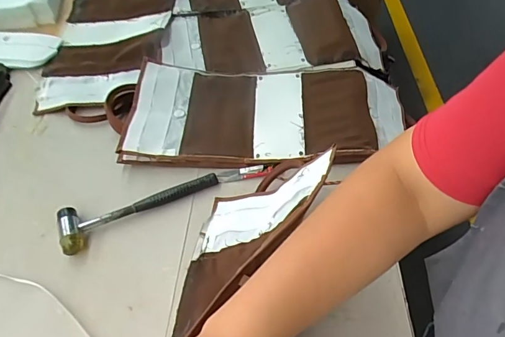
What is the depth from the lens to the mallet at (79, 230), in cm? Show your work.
Opposite edges: (60, 247), (214, 173)
Actual size parallel to the image plane ≈ 25.4 cm
Size in pixels = √((214 − 60)² + (247 − 173)²) = 171 px
Focal length ≈ 400 px
Distance from the camera = focal length × actual size ÷ size in pixels = 400 × 25.4 ÷ 171 = 59.4 cm
